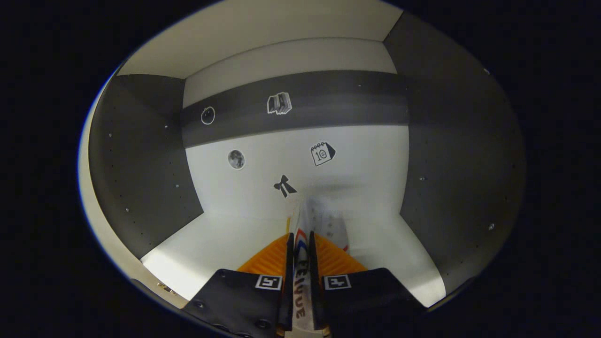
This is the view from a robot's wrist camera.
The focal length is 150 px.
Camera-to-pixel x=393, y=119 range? It's 21.5 cm away.
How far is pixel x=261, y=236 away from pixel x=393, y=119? Close to 34.2 cm.
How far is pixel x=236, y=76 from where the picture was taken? Pixel x=236, y=76 sits about 22.8 cm away.
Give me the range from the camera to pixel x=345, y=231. Estimated at 24.8 cm.
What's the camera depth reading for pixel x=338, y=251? 10.2 cm.
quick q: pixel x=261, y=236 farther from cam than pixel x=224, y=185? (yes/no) No.
